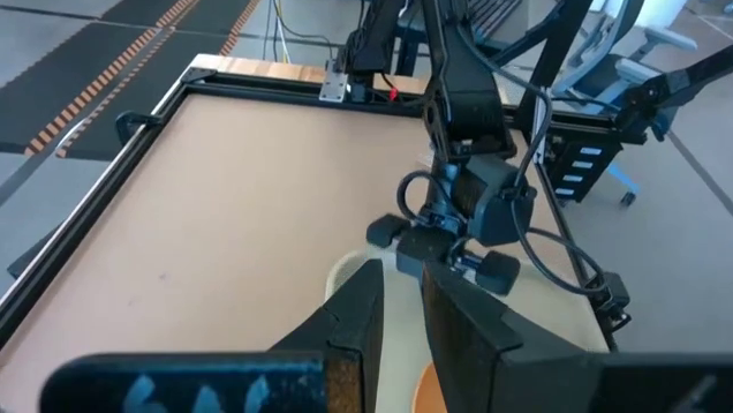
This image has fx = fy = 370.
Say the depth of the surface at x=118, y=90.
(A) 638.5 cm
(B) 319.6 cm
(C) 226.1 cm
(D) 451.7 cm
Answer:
C
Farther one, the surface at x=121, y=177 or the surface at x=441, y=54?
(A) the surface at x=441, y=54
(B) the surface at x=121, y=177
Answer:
B
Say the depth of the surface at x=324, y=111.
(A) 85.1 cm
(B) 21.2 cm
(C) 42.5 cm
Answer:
A
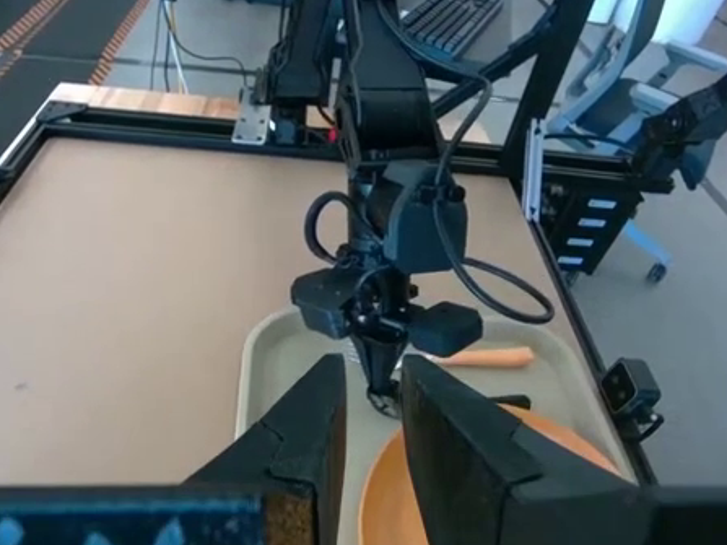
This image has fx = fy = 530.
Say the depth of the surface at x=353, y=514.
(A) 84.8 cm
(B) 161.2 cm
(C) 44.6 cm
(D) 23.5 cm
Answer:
C
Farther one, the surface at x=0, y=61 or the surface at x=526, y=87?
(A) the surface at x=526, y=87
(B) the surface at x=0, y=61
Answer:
B
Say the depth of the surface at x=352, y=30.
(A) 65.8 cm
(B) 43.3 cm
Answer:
B
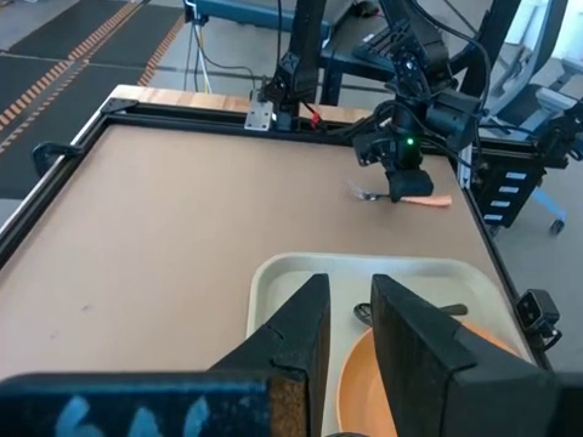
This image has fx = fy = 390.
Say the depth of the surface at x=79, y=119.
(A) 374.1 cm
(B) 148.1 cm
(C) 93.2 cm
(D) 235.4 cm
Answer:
D
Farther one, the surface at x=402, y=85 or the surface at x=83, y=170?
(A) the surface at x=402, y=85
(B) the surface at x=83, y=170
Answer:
B
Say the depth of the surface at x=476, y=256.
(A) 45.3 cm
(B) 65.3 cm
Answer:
B
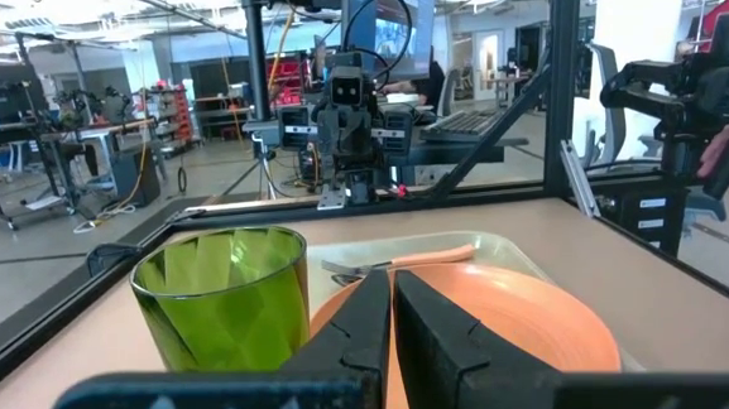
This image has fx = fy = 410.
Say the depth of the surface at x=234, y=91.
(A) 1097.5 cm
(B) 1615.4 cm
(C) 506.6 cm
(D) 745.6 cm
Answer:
C
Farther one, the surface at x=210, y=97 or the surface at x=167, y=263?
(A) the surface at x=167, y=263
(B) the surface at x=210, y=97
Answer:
B
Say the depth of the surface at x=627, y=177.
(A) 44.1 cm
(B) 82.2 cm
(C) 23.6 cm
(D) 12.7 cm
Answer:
B
